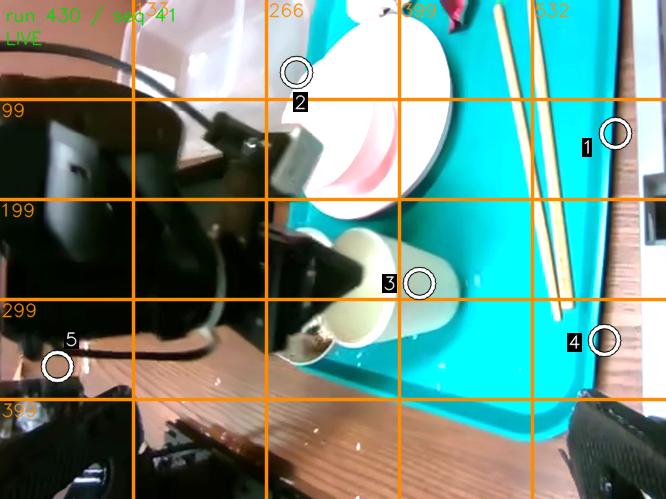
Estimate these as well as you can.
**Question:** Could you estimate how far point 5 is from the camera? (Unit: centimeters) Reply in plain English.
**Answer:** 95.2 cm, roughly.

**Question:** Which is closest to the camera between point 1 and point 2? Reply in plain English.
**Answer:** The closer one is point 1.

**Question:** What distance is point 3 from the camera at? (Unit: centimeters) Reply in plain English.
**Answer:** Close to 29.7 cm.

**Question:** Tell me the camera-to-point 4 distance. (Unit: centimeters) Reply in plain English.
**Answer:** Roughly 26.6 cm.

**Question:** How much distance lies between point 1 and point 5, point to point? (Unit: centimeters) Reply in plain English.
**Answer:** 105.7 cm or so.

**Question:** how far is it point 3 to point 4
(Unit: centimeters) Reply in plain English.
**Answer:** approx 11.7 cm

